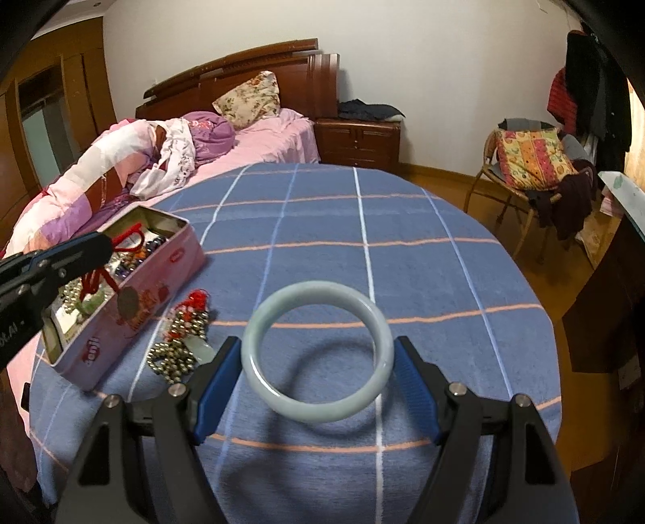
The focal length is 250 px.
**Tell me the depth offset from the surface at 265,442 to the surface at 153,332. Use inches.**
2.4

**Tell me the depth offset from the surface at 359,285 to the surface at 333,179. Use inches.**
5.2

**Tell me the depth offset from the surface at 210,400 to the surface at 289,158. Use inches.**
41.1

